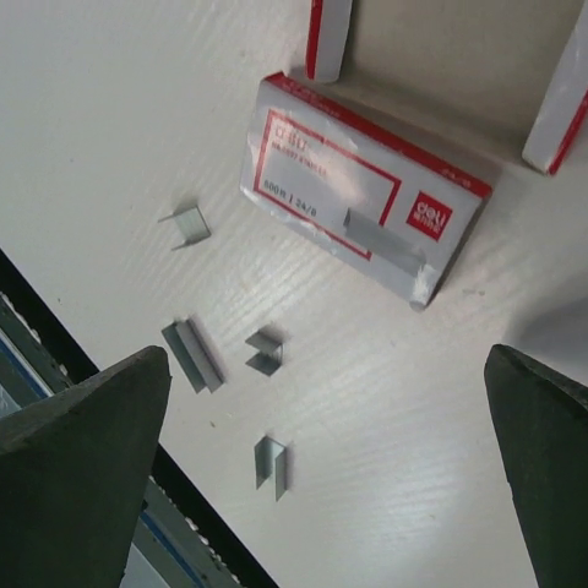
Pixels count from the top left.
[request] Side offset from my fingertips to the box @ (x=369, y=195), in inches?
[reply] Right 0.5 in
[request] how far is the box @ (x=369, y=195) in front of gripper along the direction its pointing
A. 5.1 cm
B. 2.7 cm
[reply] B.
